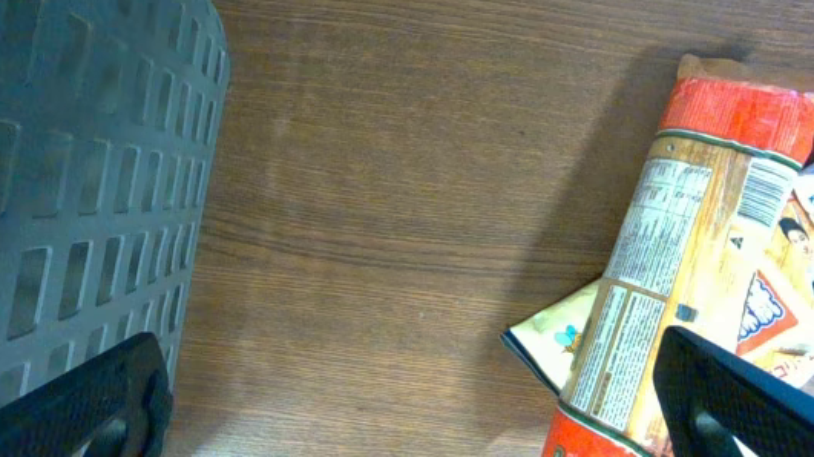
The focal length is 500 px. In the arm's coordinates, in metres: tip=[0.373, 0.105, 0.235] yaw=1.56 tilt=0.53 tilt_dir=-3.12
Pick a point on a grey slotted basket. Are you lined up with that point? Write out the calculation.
Grey slotted basket: at (77, 57)
Going straight down, the gripper lands at: (418, 258)
Offset right in the picture ≈ -0.123 m
Offset up in the picture ≈ 0.083 m
Picture right, in the arm's axes = (cos(yaw), sin(yaw)) = (cos(1.56), sin(1.56)) = (0.011, 1.000)
Picture up, in the arm's axes = (-sin(yaw), cos(yaw)) = (-1.000, 0.011)
Move = offset right * picture right + offset up * picture up = -0.123 * (0.011, 1.000) + 0.083 * (-1.000, 0.011) = (-0.084, -0.122) m
Target = tip + move = (0.373, 0.105) + (-0.084, -0.122) = (0.289, -0.017) m
Length of the move = sqrt((-0.084)^2 + (-0.122)^2) = 0.148 m
Lined up (within 0.02 m)? 0.148 >= 0.02, so no
